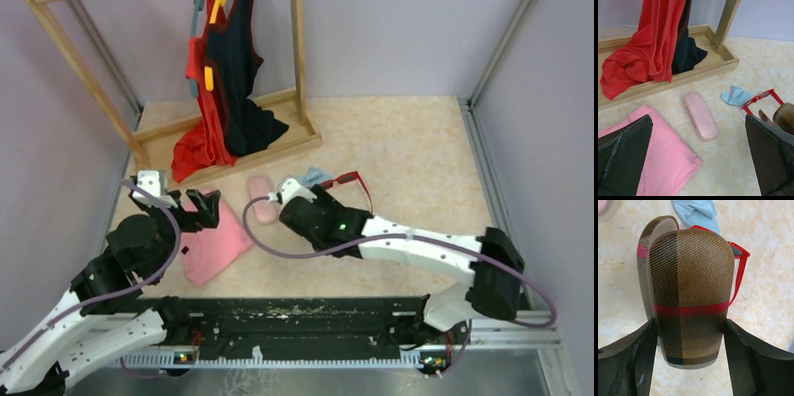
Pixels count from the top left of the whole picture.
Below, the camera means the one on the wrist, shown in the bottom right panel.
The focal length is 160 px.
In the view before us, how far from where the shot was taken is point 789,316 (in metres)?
0.514

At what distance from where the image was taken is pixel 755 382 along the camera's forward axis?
0.075 meters

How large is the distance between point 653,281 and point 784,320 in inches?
20.11

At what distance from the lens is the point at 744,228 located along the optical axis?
378 mm

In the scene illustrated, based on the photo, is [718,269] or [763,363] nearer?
[763,363]

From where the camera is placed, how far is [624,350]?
7.5cm

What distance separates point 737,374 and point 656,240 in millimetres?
100

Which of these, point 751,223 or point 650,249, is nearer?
point 650,249

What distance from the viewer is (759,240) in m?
0.407

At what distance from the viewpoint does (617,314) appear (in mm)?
257

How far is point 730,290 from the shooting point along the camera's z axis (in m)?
0.120

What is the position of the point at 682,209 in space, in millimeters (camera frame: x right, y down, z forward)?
(-23, -156, 282)

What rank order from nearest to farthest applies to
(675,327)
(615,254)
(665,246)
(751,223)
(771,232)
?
(665,246) → (675,327) → (615,254) → (751,223) → (771,232)

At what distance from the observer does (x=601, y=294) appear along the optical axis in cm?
24.3

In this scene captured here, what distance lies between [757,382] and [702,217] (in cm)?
30.7

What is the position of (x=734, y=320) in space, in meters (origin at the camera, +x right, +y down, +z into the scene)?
(0.093, 0.055, 0.389)

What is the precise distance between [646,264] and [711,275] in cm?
4.2
